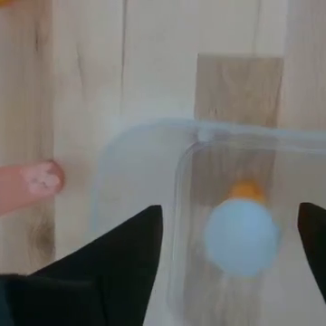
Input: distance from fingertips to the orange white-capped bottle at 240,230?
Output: 0.012 m
